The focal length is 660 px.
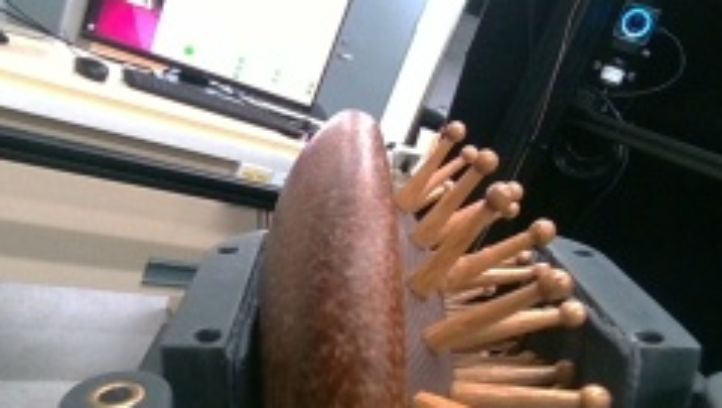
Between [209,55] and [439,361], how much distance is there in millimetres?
1630

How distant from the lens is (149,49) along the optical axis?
1559mm

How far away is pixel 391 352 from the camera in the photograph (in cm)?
7.6

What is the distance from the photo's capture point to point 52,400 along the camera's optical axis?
144.2cm

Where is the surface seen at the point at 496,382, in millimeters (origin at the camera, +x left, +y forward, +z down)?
(-21, 99, 27)

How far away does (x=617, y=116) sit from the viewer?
137.0 centimetres

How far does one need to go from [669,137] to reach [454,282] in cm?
130.1

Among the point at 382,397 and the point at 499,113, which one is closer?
the point at 382,397

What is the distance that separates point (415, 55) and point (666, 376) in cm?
504.5

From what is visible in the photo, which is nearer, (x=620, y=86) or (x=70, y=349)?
(x=620, y=86)

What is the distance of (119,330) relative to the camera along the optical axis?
1824 mm

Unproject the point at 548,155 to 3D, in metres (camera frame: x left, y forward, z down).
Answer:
(-0.396, 1.417, -0.101)

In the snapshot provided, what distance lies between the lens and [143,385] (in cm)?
7.4

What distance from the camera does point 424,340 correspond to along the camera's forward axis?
96 mm

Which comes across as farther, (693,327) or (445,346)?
(693,327)

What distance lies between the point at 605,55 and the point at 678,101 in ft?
0.558

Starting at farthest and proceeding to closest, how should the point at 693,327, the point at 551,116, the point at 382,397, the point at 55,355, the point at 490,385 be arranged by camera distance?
the point at 55,355, the point at 551,116, the point at 693,327, the point at 490,385, the point at 382,397

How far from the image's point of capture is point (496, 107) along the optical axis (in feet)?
4.500

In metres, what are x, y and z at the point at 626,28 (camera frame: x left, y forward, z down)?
(-0.532, 1.358, -0.349)

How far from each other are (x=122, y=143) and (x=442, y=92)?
413.2cm

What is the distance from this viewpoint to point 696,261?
1252mm

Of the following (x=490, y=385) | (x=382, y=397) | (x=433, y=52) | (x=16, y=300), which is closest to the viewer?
(x=382, y=397)

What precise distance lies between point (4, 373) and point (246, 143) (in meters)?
0.789
